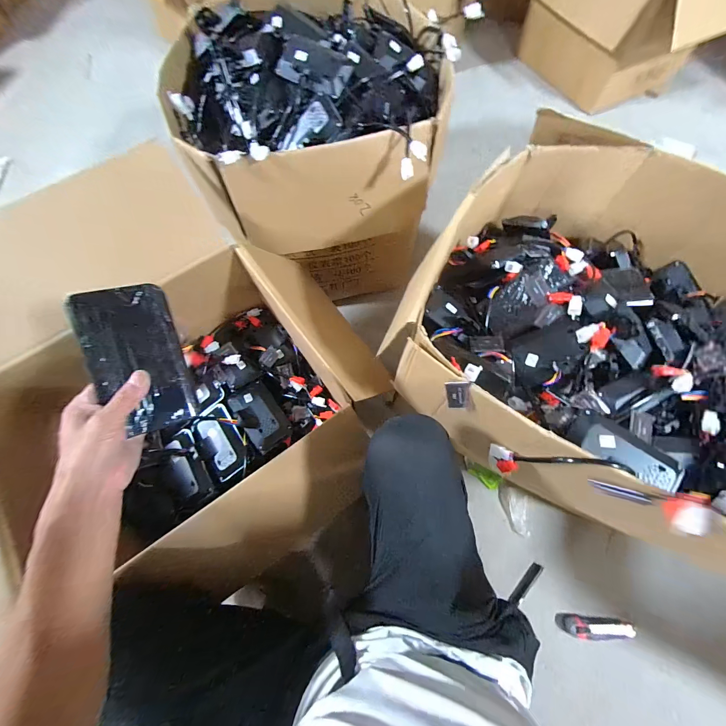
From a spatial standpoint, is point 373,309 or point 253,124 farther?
point 373,309

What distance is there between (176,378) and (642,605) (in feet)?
3.59

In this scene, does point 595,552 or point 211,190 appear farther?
point 595,552

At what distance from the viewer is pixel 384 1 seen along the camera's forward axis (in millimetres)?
851

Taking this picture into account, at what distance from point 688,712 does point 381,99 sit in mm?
1499

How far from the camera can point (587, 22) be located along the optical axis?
1235 mm

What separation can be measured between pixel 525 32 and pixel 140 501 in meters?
2.28

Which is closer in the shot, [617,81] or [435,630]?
[435,630]

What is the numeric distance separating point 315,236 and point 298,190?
0.400 feet

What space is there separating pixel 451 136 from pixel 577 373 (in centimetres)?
126.0

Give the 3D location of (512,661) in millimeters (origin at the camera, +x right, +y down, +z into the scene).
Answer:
(208, 416, 453)

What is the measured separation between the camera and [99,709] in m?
0.33

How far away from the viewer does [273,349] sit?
2.678ft

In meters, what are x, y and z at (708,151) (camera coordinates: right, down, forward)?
(1.543, -0.947, 1.451)

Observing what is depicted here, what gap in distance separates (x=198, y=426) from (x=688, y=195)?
1112 mm

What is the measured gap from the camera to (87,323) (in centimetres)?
33.5

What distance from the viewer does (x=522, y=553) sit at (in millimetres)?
794

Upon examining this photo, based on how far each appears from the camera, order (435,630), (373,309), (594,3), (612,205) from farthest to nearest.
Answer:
1. (594,3)
2. (373,309)
3. (612,205)
4. (435,630)

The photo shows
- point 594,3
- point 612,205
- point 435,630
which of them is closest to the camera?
point 435,630

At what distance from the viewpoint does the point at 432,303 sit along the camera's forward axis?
603mm

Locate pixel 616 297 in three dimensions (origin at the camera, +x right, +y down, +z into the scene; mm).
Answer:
(446, -114, 570)

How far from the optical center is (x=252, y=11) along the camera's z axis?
73.1cm

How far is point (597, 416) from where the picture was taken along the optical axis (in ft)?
1.68
